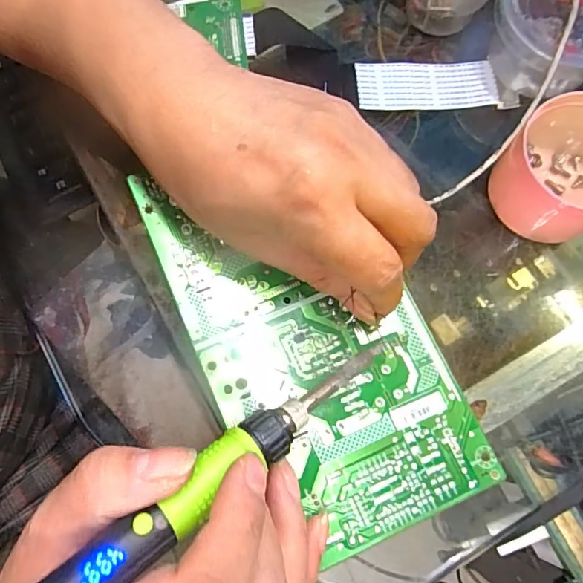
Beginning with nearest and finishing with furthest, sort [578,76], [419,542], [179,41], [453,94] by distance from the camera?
[179,41]
[578,76]
[453,94]
[419,542]

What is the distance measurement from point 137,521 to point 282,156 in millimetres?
138

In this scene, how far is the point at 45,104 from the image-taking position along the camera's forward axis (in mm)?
423

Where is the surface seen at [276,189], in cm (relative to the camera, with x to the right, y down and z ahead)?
(-0.6, -3.9, 18.1)

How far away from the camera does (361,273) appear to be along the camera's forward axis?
0.631 feet

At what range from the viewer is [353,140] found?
0.632 feet

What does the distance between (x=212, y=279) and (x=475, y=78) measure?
0.209 m

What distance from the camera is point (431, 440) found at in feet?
0.764

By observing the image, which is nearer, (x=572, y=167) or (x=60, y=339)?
(x=572, y=167)

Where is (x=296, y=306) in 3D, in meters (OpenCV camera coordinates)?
(0.002, 0.007, 0.245)

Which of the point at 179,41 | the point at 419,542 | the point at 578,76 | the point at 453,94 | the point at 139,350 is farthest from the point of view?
the point at 419,542

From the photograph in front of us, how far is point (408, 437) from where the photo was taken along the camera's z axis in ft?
0.762

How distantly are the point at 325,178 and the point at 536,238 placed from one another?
0.506 feet

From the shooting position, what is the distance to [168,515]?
15.9 cm

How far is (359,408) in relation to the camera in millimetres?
234

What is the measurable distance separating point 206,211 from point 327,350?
0.092m

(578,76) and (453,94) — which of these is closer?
(578,76)

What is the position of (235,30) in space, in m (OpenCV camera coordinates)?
(-0.036, -0.163, 0.297)

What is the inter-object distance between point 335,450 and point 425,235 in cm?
10.8

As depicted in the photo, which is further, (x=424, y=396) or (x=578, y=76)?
(x=578, y=76)

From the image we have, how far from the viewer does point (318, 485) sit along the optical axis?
0.223 m

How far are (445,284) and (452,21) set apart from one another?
0.589 ft

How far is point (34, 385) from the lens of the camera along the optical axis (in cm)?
40.1
